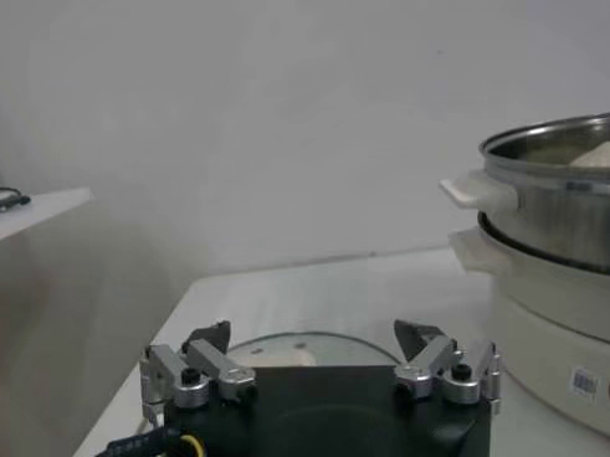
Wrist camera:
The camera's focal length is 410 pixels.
Depth reading at the steamer wall at column 599, row 186? (in inches) Answer in JSON.
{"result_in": 10}
Tell me the distance from the viewpoint to the spot at pixel column 160, row 158. (in inches) Answer in JSON.
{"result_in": 28}
So how far away from us is the spot at pixel column 329, row 348 in this picture? (in inches) Answer in JSON.
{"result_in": 19}
